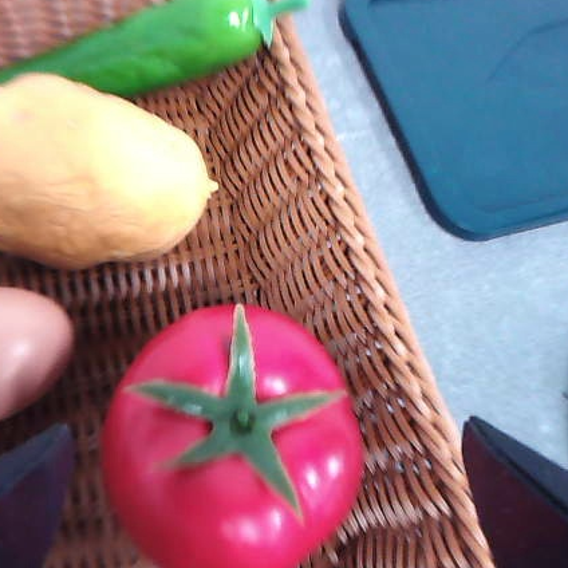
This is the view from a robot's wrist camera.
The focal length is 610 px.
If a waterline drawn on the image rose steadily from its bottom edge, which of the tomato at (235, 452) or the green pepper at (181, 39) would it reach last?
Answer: the green pepper
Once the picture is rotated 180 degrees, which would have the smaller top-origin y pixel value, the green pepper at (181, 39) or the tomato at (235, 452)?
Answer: the tomato
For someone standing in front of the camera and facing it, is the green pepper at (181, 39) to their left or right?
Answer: right
